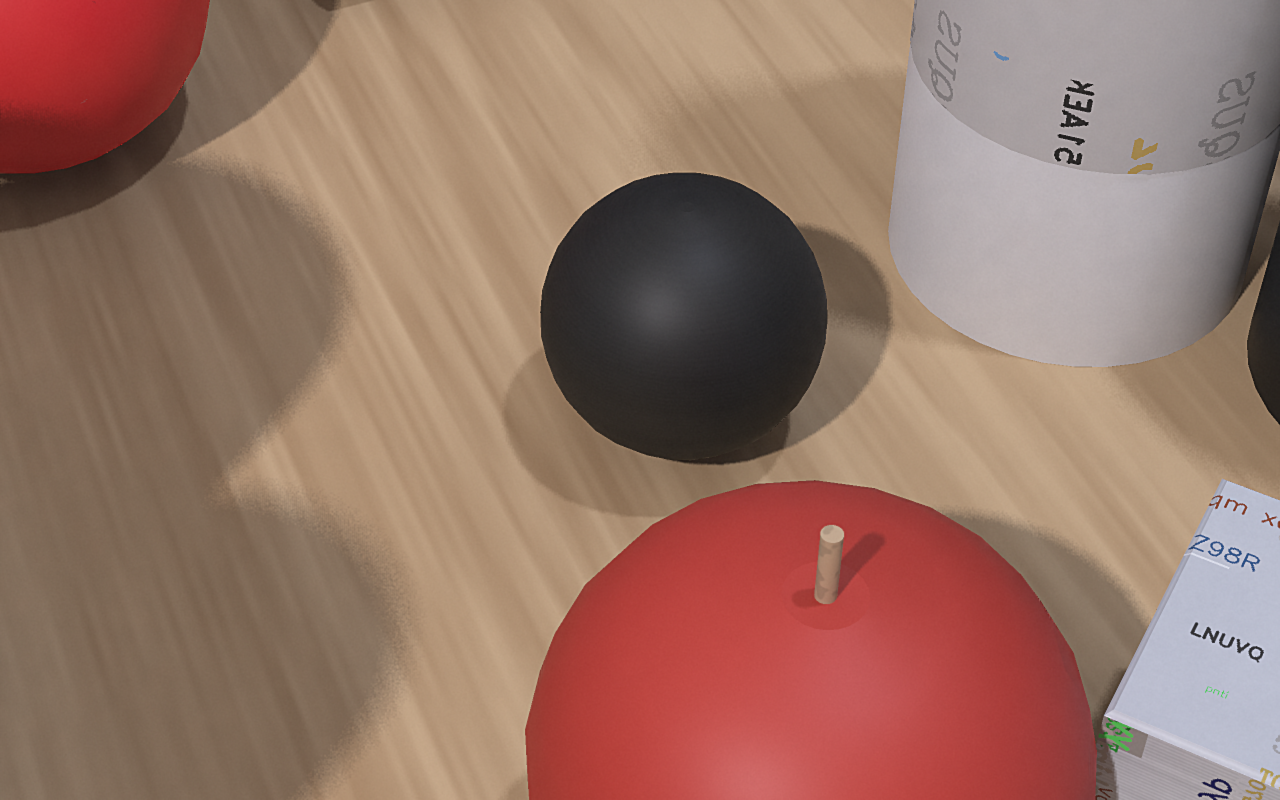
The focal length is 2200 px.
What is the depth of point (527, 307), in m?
0.36
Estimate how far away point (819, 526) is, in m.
0.25
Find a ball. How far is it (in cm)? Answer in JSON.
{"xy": [683, 316], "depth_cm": 30.8}
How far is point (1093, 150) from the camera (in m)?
0.32
